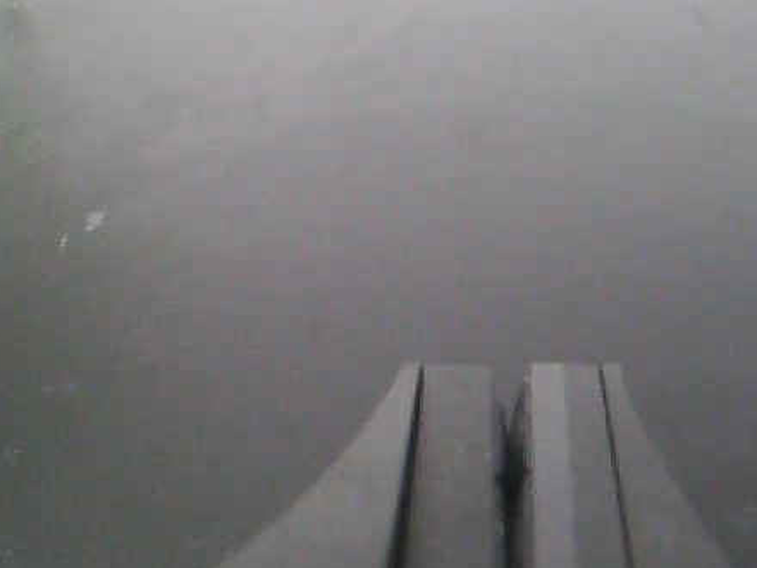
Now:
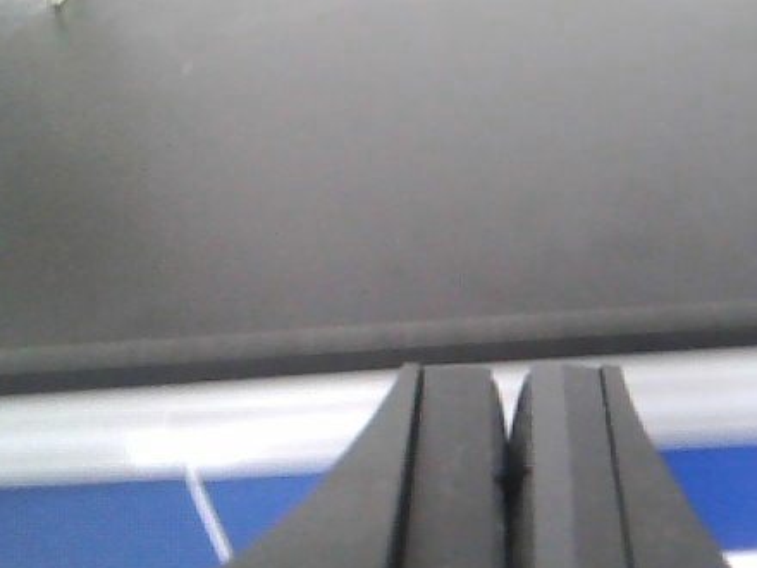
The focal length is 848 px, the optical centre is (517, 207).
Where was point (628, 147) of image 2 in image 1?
[723, 401]
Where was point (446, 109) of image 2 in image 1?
[449, 311]
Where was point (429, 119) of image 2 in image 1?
[425, 332]
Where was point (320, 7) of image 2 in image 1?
[284, 120]
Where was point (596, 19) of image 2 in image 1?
[647, 148]
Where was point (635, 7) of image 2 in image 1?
[697, 128]
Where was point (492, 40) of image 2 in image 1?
[510, 181]
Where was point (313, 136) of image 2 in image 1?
[258, 363]
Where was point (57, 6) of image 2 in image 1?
out of view
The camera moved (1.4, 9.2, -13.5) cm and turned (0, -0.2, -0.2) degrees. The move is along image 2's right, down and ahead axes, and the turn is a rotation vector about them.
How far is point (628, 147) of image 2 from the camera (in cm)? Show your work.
Same point in image 1: (723, 401)
Lens distortion: small
With the camera's turn undone = (723, 401) rotated by (0, 0.2, 0.2) degrees = (725, 402)
Disparity in y = 402 - 147 = 255 px
Pixels from centre = 402 - 207 = 195 px
Depth = (focal length × move down - pixels from centre × move ahead) / disparity = (848 × 9.2 - 195 × (-13.5)) / 255 = (7801.6 - (-2632.5)) / 255 = 10434.1 / 255 = 40.9 cm
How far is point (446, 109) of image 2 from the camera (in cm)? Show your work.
Same point in image 1: (449, 311)
Lens distortion: small
With the camera's turn undone = (449, 311) rotated by (0, 0.2, 0.2) degrees = (452, 311)
Disparity in y = 311 - 109 = 202 px
Pixels from centre = 311 - 207 = 104 px
Depth = (focal length × move down - pixels from centre × move ahead) / disparity = (848 × 9.2 - 104 × (-13.5)) / 202 = (7801.6 - (-1404)) / 202 = 9205.6 / 202 = 45.6 cm
